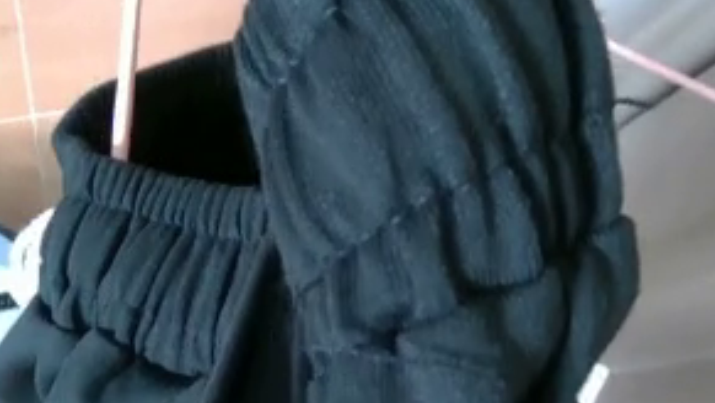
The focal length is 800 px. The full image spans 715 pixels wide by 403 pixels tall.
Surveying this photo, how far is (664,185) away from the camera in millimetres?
1056

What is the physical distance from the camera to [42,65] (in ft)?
4.161

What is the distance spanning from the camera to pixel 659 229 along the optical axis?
1076 mm

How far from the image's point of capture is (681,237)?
1.032 meters

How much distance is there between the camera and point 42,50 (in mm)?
1272

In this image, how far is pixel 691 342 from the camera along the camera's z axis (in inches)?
43.10

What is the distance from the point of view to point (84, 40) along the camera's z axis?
1291 millimetres

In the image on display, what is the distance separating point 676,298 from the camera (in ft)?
3.474

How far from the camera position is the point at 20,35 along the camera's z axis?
4.157ft
